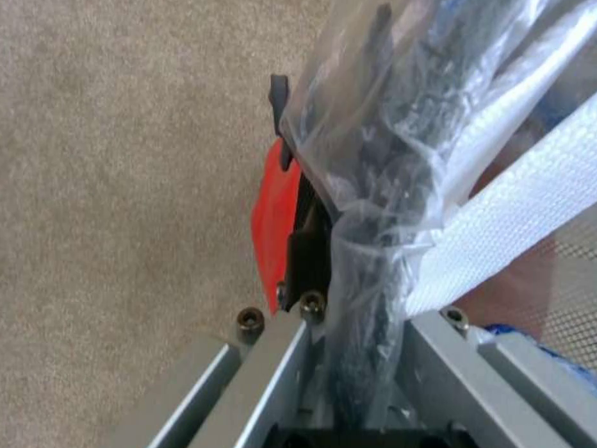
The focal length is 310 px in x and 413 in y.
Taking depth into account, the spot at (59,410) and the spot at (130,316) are 97 mm apart.
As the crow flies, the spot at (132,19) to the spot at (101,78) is 72 mm.
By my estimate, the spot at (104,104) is 377 mm from the camera.
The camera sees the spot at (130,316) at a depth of 358 mm.
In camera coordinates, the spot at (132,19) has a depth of 398 mm.
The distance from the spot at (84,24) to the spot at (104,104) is 80 mm.
